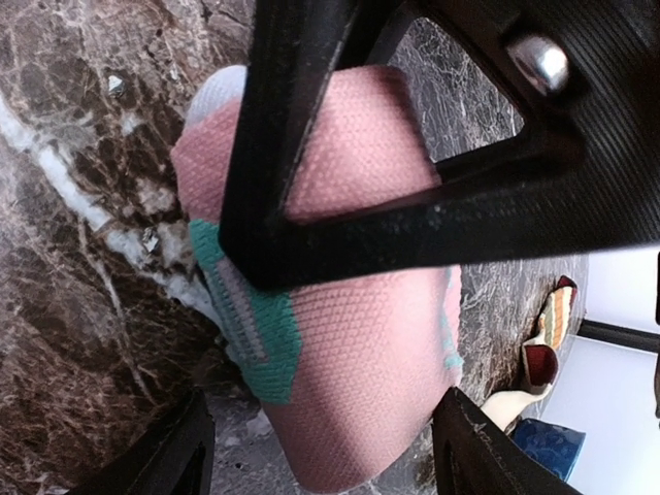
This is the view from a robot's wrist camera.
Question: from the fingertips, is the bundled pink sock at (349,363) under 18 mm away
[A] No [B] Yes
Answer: [A]

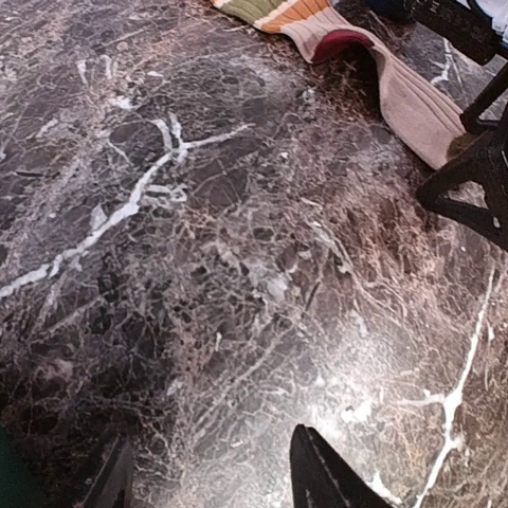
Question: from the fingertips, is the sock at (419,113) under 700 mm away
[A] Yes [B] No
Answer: [A]

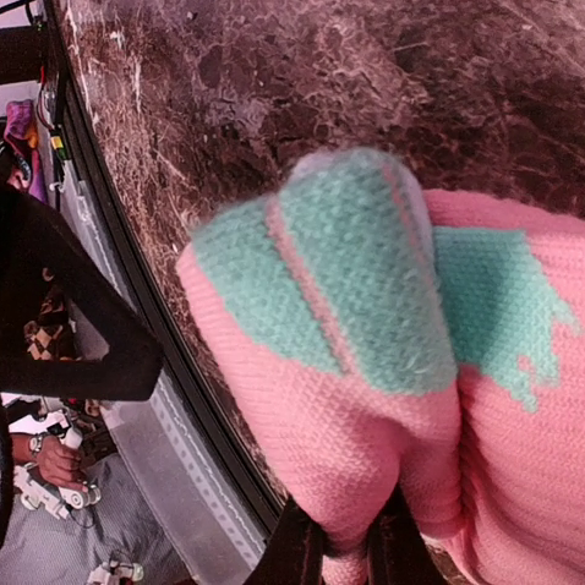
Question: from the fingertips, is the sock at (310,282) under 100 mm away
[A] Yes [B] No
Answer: [A]

